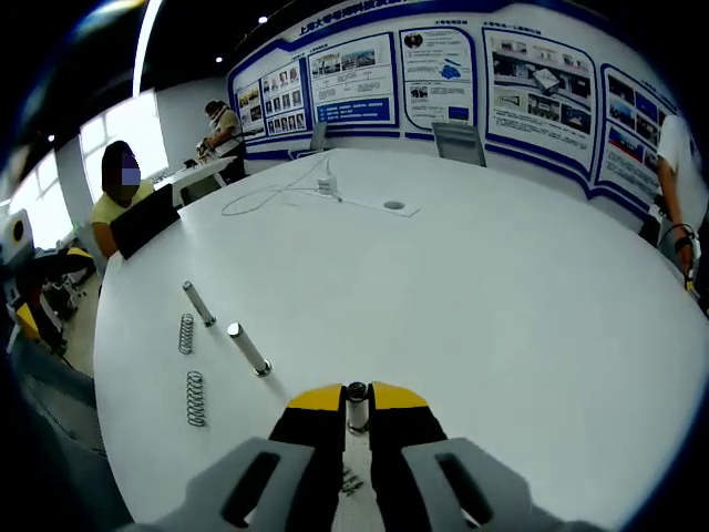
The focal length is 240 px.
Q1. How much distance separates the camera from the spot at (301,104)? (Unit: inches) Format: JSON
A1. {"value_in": 93.8}

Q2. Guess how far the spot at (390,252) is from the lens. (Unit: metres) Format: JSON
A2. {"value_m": 0.309}

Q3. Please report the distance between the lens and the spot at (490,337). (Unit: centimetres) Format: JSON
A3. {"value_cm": 19.1}

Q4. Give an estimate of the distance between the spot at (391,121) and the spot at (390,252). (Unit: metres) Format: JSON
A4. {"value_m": 2.197}

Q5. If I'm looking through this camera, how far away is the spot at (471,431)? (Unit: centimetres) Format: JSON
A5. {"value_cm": 12.7}

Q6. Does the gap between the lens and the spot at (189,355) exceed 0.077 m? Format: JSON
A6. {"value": true}

